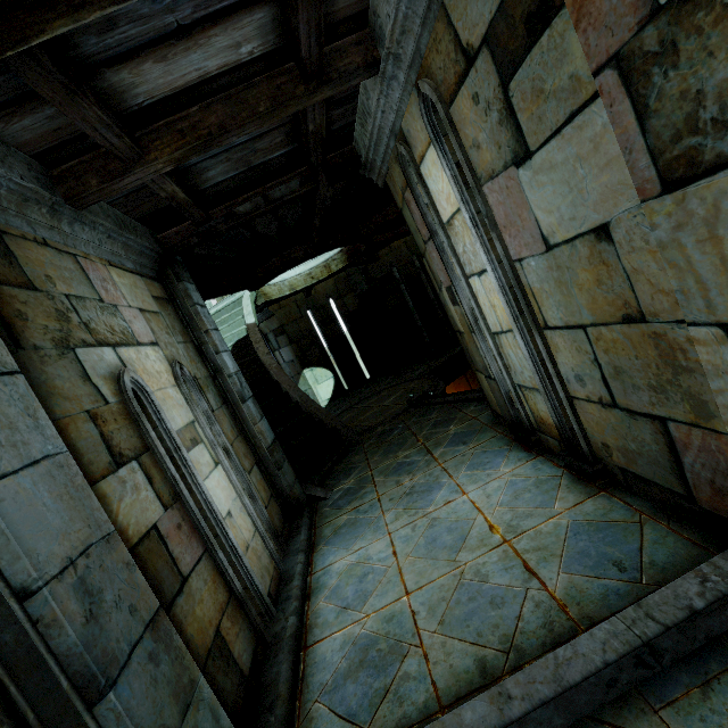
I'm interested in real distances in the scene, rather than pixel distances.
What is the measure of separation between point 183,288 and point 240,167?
1.71 metres

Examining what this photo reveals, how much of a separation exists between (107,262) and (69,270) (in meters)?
0.71

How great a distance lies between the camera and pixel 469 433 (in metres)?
5.43

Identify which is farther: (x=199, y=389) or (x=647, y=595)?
(x=199, y=389)

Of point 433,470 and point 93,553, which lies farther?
point 433,470

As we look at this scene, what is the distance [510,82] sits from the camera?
215cm

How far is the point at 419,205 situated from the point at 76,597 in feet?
13.9

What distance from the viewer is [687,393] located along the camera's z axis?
6.55 feet

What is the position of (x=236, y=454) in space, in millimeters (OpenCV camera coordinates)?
(-1522, 1075, 4328)

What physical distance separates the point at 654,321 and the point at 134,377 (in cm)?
360

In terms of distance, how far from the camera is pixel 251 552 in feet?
11.7

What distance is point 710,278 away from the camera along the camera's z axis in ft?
5.27

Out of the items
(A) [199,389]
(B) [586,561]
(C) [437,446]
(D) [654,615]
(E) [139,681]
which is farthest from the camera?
(C) [437,446]

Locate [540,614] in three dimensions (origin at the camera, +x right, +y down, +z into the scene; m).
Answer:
(1.14, 1.61, 2.34)

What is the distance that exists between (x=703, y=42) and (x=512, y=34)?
105cm

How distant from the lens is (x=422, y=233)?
15.0ft

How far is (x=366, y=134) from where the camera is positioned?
427 cm

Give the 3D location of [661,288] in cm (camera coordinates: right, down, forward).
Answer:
(151, -38, 185)

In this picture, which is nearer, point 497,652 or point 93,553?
point 93,553

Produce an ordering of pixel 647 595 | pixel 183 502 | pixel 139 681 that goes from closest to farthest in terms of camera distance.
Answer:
1. pixel 139 681
2. pixel 647 595
3. pixel 183 502

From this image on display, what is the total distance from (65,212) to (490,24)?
338cm

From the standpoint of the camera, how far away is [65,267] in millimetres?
2852

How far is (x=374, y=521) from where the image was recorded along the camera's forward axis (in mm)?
4328
